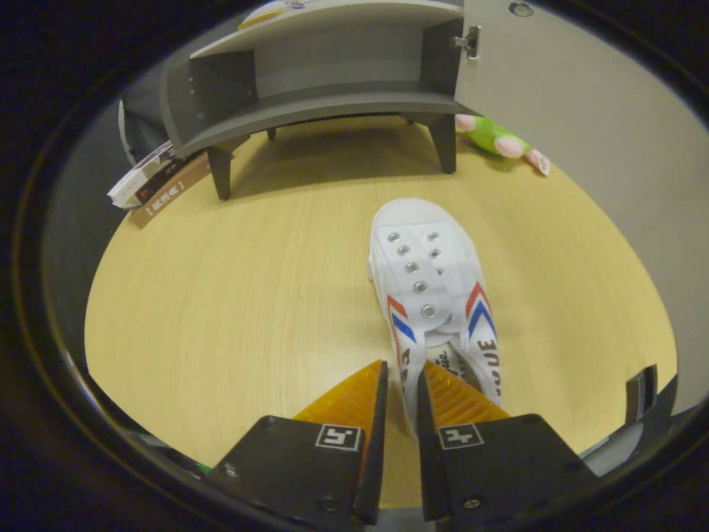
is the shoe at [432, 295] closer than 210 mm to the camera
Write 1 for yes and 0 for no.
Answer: 1
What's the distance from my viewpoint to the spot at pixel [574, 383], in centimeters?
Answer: The camera sees the spot at pixel [574, 383] at a depth of 11.8 cm.
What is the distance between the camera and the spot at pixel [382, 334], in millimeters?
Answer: The spot at pixel [382, 334] has a depth from the camera of 184 mm.
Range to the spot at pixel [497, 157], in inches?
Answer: The camera is separated from the spot at pixel [497, 157] by 14.6 in.
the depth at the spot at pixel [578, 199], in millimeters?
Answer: From the lens, the spot at pixel [578, 199] is about 285 mm away.
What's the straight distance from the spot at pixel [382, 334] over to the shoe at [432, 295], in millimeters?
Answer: The shoe at [432, 295] lies at a distance from the spot at pixel [382, 334] of about 59 mm.
